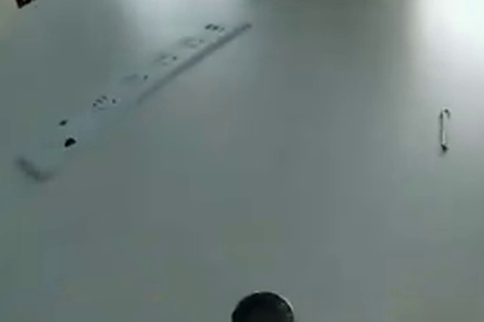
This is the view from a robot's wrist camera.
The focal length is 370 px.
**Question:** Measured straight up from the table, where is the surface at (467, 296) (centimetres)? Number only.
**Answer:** 0.0

